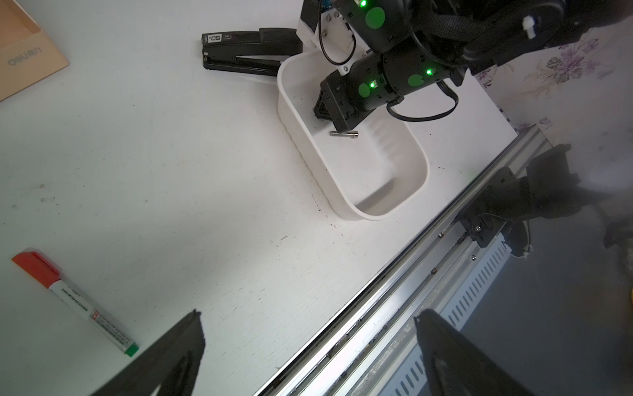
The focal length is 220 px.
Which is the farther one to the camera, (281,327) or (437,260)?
(437,260)

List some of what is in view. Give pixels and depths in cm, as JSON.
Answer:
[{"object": "black stapler", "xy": [247, 51], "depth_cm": 32.8}]

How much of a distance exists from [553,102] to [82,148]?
0.883 metres

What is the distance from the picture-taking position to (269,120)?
1.121 ft

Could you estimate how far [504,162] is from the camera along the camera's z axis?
1.586ft

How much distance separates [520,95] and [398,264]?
0.550m

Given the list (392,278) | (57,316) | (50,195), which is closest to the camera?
(57,316)

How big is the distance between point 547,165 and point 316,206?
0.353 m

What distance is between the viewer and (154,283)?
24.5cm

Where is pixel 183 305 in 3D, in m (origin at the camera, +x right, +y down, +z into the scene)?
(-0.145, 0.116, 0.248)

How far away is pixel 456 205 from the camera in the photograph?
412mm

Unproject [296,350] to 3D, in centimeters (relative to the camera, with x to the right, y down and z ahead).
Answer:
(-2.1, 17.8, 27.0)

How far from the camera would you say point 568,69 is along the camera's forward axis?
1.557ft

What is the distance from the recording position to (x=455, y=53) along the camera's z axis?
17.7 cm

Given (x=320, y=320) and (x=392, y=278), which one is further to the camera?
(x=392, y=278)

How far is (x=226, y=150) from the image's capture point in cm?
30.9

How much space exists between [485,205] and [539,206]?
0.272ft

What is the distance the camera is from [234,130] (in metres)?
0.321
